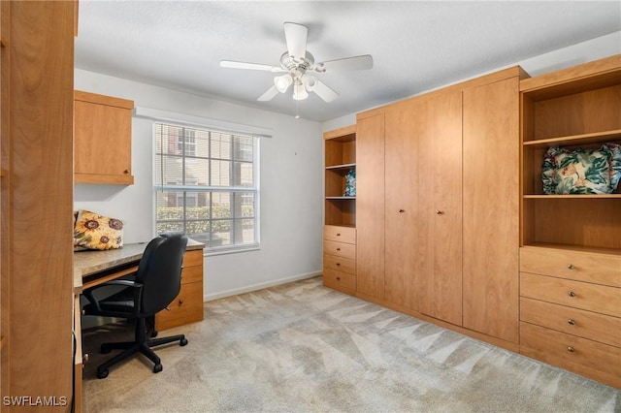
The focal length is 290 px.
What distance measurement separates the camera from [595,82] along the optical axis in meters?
2.10

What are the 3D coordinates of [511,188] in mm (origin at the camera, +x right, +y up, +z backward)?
(1583, 141, -2305)

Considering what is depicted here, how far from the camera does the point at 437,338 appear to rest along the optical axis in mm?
2529

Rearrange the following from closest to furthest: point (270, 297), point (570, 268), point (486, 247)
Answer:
point (570, 268) → point (486, 247) → point (270, 297)

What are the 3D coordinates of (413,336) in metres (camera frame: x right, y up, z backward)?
(0.90, -1.14, -2.56)

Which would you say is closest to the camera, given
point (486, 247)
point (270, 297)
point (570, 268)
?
point (570, 268)

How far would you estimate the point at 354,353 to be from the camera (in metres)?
2.29

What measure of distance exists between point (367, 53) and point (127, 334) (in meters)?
3.25

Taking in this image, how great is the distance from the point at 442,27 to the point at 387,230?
1913mm

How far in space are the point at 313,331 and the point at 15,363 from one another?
7.13ft

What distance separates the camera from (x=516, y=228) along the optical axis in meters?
2.29

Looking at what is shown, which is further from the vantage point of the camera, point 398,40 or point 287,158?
point 287,158

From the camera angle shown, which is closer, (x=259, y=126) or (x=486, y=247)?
(x=486, y=247)

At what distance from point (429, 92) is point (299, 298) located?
2.72 m

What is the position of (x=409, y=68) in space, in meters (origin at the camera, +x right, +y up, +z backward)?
(0.94, 1.30, -2.76)

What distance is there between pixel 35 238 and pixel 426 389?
6.95 feet

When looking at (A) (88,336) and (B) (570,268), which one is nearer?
(B) (570,268)

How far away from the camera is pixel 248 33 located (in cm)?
216

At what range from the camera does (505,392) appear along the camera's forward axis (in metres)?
1.83

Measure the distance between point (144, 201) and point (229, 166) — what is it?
3.56ft

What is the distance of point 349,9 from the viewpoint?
1.87 meters

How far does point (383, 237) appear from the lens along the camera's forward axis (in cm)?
327

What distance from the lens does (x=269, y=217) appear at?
4.09 meters
